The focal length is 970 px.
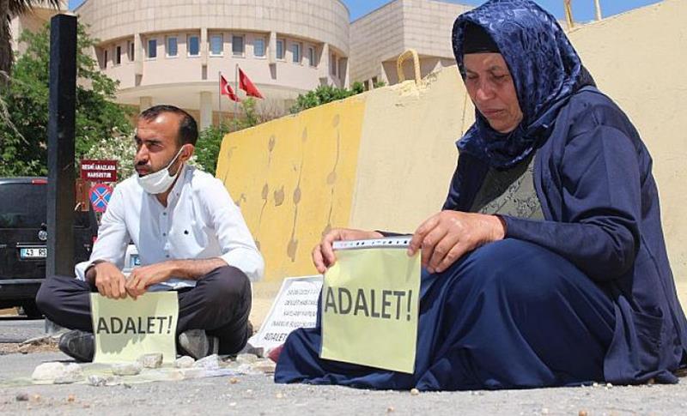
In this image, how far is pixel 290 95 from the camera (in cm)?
5969

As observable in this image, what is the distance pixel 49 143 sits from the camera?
22.0ft

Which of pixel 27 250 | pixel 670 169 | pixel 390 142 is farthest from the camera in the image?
pixel 27 250

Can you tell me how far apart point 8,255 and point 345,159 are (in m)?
5.52

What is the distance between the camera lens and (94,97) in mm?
36125

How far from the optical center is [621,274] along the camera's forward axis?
283 cm

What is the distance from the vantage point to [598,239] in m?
2.72

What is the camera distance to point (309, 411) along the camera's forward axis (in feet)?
8.29

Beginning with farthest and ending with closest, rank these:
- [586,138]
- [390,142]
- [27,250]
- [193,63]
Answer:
[193,63] > [27,250] > [390,142] > [586,138]

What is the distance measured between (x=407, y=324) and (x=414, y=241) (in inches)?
10.4

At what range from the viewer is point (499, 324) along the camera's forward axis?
2770 mm

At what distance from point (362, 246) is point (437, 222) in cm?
37

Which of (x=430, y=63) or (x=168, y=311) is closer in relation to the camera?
(x=168, y=311)

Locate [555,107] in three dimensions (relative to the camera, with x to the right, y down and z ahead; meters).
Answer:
(0.65, -0.31, 3.01)

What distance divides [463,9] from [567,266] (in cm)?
6800

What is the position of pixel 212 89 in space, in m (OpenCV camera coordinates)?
(-7.95, -7.20, 59.16)

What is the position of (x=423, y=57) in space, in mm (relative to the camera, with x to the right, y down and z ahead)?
(5673, -10678, 68812)

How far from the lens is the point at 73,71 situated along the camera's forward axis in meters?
6.80

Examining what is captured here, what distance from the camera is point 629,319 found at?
9.29 ft

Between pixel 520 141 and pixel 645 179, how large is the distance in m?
0.40

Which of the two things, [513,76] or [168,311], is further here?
[168,311]

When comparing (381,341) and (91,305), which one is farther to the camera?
(91,305)

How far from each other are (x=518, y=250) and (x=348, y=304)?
639 millimetres
